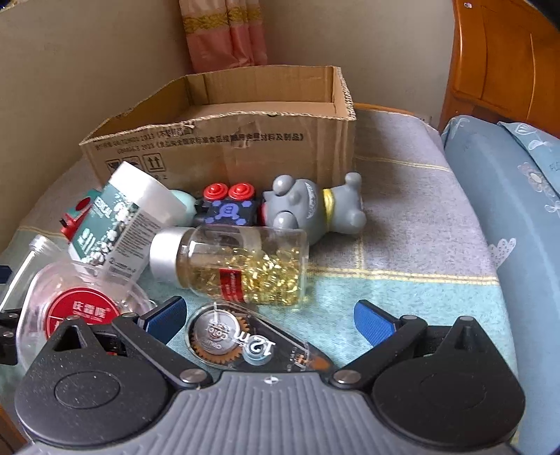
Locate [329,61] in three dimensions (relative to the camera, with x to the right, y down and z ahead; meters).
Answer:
(0.214, -0.692, 0.819)

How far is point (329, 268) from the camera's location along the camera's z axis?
173 mm

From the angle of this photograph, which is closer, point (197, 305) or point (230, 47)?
point (197, 305)

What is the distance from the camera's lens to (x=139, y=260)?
0.502 ft

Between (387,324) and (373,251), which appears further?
(373,251)

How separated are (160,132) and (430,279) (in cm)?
23.0

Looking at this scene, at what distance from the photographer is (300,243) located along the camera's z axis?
5.71 inches

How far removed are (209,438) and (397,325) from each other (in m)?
0.080

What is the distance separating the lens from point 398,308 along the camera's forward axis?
0.149 m

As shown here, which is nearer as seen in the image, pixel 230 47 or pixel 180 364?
pixel 180 364

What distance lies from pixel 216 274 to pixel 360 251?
0.104 metres

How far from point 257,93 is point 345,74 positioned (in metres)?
0.712

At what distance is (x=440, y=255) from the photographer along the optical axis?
0.565 feet

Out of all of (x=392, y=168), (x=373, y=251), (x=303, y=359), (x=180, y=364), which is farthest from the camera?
(x=392, y=168)

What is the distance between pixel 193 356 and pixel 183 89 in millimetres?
391

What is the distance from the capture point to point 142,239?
14.9cm

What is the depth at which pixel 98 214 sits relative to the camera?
0.493ft

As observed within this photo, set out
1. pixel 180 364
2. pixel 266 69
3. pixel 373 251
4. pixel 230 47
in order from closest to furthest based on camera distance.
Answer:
1. pixel 180 364
2. pixel 373 251
3. pixel 266 69
4. pixel 230 47

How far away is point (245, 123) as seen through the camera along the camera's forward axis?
0.546 feet

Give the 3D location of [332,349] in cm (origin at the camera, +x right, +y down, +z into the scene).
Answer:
(3.3, 6.2, 13.6)

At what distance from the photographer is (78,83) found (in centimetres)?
32.7

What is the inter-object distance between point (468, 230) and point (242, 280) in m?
0.200

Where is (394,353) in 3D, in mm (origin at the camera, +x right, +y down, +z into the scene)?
(35, 33, 65)
